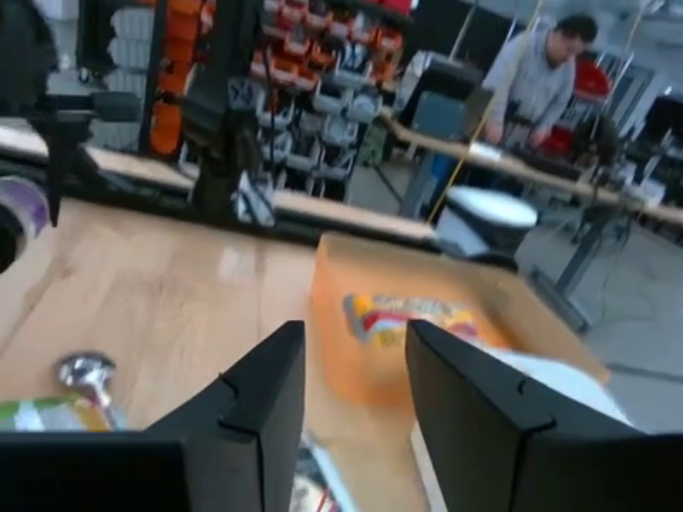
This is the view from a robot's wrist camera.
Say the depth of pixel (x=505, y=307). 572 mm.
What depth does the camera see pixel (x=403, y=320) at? 436 mm.
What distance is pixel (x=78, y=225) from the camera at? 483 mm.
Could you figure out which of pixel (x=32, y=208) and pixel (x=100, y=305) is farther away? Pixel (x=100, y=305).
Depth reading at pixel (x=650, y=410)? 2194 mm.
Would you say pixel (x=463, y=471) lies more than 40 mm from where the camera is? Yes.
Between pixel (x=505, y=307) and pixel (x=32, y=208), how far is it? 501 mm.
